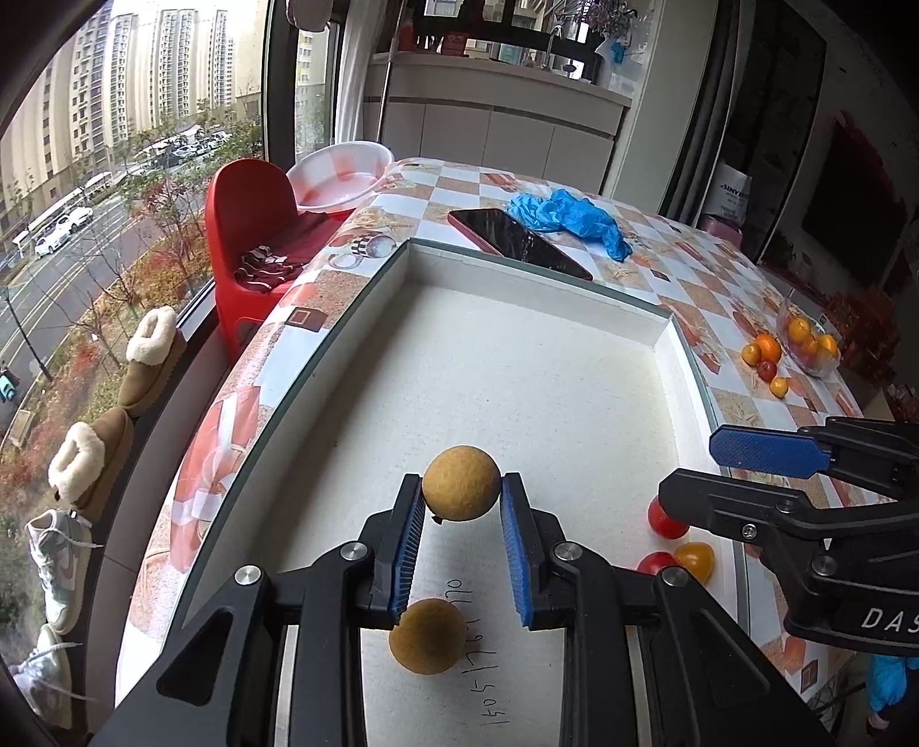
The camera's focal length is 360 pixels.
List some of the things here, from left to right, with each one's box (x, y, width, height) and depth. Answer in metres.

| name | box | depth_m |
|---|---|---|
| white shallow box | [184, 242, 554, 505] | 0.207 |
| red plastic chair | [204, 159, 139, 202] | 0.650 |
| clear plastic bowl | [287, 141, 107, 72] | 1.079 |
| black smartphone | [447, 209, 146, 72] | 0.335 |
| blue glove | [507, 189, 125, 72] | 0.372 |
| red cherry tomato | [636, 551, 43, 24] | 0.123 |
| orange fruit | [741, 343, 21, 24] | 0.268 |

